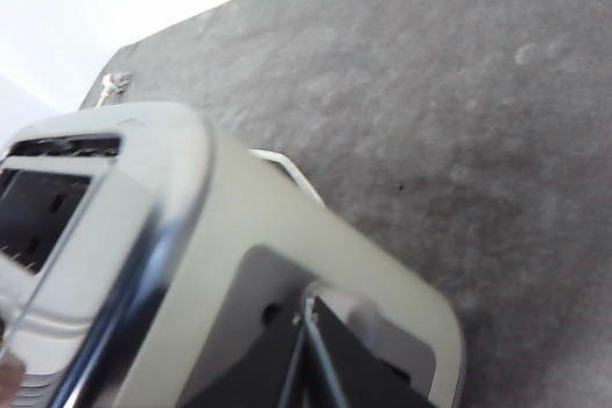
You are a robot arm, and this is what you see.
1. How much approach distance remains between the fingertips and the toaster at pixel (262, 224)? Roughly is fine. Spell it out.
Four centimetres.
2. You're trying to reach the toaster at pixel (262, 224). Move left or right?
Left.
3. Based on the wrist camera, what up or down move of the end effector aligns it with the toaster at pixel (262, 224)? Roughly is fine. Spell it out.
Up by one centimetre.
